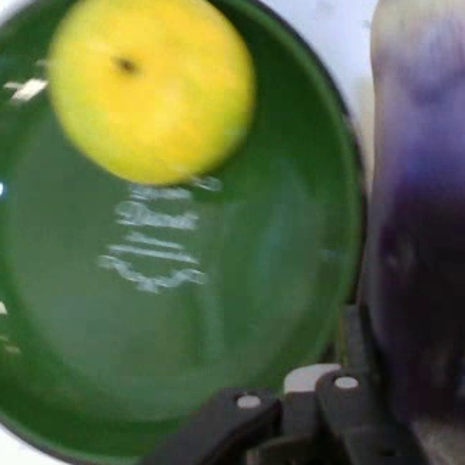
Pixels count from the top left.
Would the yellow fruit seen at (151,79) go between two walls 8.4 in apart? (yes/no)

yes

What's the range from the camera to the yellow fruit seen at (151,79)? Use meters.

0.340 m

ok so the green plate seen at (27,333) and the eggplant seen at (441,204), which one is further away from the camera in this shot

the green plate

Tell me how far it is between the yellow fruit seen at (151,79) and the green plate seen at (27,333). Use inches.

6.1 in

